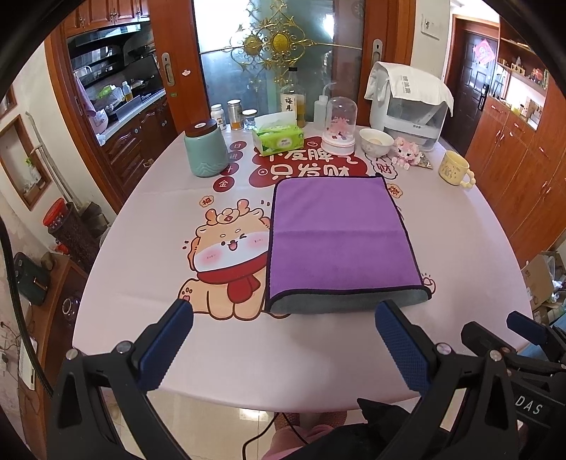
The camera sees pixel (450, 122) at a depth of 219 cm.
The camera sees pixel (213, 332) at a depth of 31 cm.
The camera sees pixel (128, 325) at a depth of 31 cm.
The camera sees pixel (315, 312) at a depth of 33 cm.
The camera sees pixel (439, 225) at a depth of 43 cm.
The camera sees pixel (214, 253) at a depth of 40 cm.
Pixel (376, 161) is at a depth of 59 cm.
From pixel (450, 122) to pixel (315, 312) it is 365 cm.
